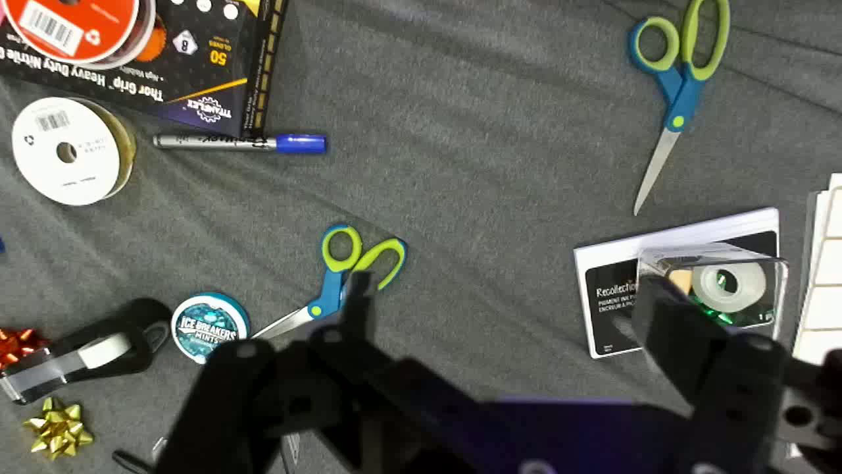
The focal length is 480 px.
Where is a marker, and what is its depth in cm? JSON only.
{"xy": [285, 143], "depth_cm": 45.2}
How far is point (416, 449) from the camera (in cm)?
8.8
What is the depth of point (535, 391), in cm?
54.8
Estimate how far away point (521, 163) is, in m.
0.475
